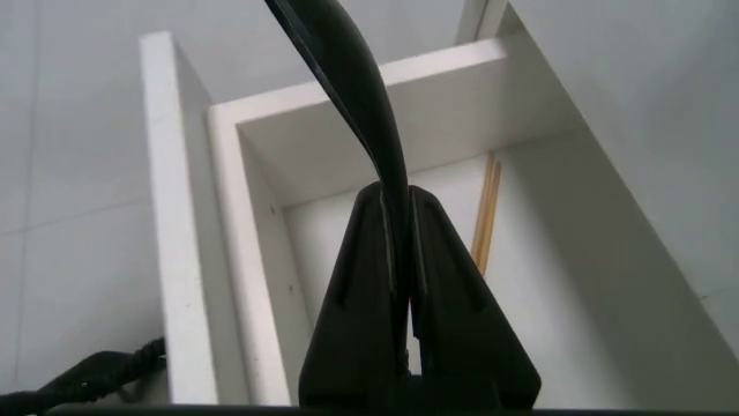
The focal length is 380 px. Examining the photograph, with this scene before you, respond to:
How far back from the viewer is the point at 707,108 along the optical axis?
0.132 meters

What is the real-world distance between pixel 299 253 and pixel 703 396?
13.14 inches

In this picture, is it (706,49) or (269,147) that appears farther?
(269,147)

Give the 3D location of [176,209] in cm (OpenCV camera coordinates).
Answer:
(-8.7, 0.2, 17.1)

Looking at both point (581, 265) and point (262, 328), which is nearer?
point (262, 328)

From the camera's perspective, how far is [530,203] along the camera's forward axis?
13.88 inches

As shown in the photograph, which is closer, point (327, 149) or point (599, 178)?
point (327, 149)

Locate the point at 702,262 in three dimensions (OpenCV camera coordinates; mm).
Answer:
(131, 22, 148)

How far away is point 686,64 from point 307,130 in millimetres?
198

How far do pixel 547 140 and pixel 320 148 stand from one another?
0.765 ft

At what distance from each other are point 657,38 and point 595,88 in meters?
0.036

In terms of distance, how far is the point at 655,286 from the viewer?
32.3 centimetres

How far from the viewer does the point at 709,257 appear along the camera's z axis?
145 millimetres

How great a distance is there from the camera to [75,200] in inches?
29.20

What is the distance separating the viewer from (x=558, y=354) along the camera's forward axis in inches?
11.82

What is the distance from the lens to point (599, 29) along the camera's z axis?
16.6cm

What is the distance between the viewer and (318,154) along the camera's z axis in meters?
0.285

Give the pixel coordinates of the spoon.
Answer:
(345, 80)
